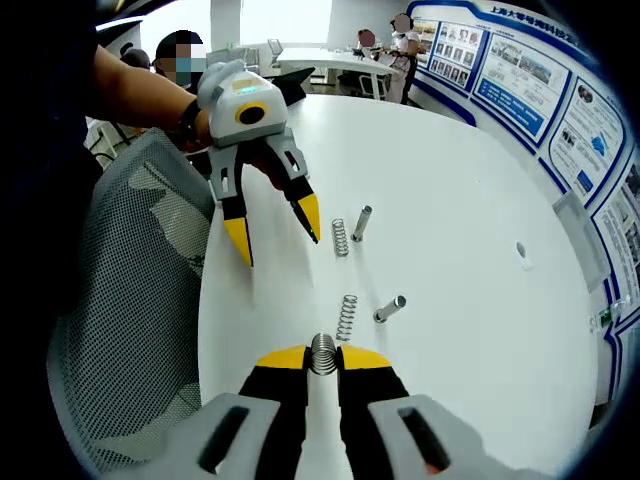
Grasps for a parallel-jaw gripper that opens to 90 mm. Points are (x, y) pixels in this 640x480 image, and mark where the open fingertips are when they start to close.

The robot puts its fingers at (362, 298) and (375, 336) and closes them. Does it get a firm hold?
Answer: No

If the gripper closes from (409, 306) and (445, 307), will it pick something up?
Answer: No

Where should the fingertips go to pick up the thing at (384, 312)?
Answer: [[365, 307], [409, 312]]

